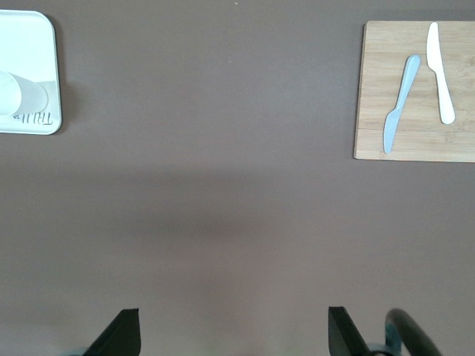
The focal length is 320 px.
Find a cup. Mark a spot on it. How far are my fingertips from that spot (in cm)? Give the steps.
Where the fingertips would meet: pixel (234, 312), depth ≈ 16.4 cm
Cup: pixel (13, 94), depth ≈ 57.9 cm
Forward = object depth − fingertip depth = 57.9 − 16.4 = 41.5 cm
Right of the fingertips ≈ -43.0 cm
Down from the fingertips ≈ -24.4 cm
Distance = √(forward² + right² + down²) = √(41.5² + (-43.0)² + (-24.4)²) = 64.5 cm
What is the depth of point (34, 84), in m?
0.59
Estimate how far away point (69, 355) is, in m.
0.74
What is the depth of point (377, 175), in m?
0.61
